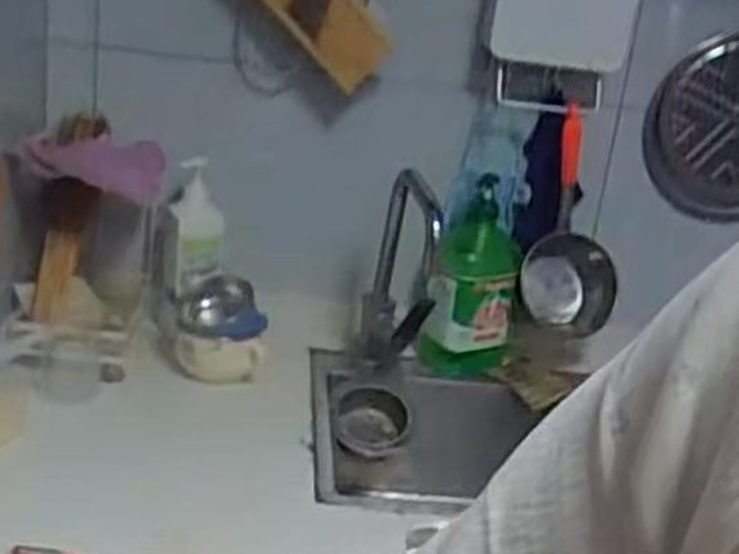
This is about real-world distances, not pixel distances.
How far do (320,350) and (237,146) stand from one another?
0.307m

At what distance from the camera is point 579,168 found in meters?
1.480

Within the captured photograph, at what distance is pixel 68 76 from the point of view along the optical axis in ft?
3.810

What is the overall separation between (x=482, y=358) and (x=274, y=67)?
50.3cm

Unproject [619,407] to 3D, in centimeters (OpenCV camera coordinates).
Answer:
(7.5, 3.9, 30.0)

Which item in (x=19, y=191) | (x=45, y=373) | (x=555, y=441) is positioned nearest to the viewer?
(x=555, y=441)

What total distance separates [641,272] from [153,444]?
80.0cm

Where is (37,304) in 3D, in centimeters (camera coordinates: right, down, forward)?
(-40.1, 3.3, 121.9)

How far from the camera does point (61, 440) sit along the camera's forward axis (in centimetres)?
112.3

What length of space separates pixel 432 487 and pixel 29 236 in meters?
0.650

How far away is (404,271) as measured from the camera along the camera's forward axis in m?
1.367

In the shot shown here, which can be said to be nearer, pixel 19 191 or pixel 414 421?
pixel 19 191

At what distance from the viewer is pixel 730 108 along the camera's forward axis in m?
1.523

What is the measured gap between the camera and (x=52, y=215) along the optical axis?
1148 mm

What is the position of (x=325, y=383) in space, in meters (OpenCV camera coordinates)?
(-0.060, 0.147, 1.397)

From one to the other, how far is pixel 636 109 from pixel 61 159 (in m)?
0.851

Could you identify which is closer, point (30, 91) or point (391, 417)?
point (30, 91)

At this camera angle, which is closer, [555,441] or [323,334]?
[555,441]

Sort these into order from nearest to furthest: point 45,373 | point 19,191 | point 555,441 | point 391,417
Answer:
point 555,441 → point 19,191 → point 45,373 → point 391,417

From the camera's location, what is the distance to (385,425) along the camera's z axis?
136.2 cm

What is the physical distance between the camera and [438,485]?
56.10 inches

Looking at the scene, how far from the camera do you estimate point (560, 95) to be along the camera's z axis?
1.415 metres

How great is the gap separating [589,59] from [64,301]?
31.20 inches
